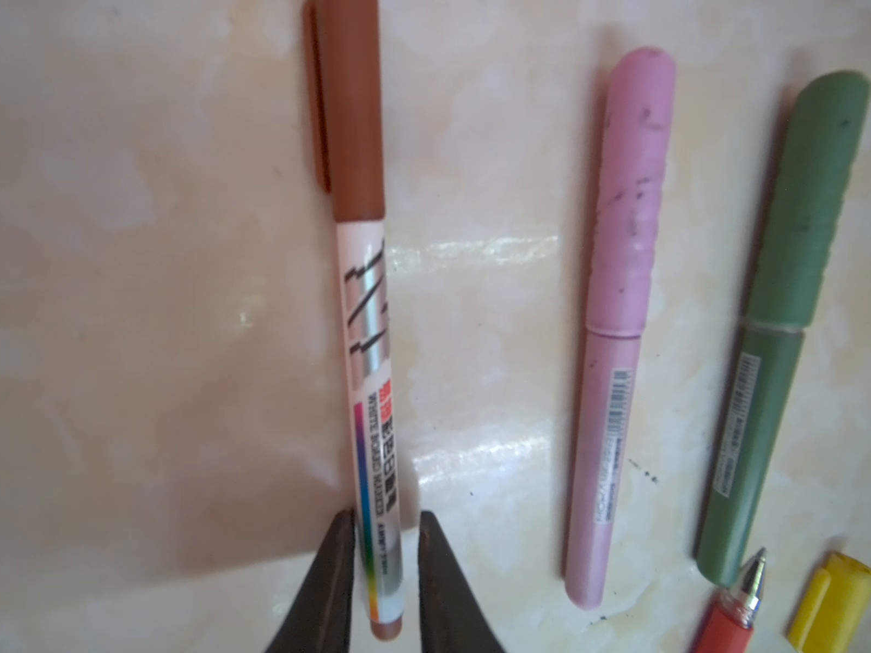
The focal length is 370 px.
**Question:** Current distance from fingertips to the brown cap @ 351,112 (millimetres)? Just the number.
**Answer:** 91

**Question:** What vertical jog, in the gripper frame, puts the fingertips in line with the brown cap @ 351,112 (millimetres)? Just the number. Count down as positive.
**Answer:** -89

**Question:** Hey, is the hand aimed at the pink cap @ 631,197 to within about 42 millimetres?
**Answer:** No

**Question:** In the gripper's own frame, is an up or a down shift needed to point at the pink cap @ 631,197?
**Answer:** up

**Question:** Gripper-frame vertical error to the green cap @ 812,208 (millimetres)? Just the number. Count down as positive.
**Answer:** -69

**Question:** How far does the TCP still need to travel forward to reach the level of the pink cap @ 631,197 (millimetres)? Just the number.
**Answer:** 23

